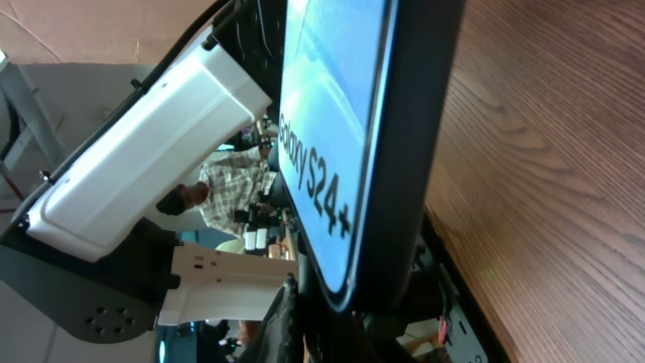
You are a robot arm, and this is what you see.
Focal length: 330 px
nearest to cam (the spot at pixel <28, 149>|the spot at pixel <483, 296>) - The spot at pixel <483, 296>
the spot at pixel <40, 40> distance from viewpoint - 24 inches
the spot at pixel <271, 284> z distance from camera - 12 inches
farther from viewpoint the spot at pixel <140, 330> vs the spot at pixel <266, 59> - The spot at pixel <140, 330>
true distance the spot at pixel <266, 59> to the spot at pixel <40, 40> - 27 inches
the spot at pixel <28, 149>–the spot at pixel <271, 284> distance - 170 inches
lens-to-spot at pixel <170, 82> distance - 8 inches
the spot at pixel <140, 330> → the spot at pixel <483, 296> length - 14 inches
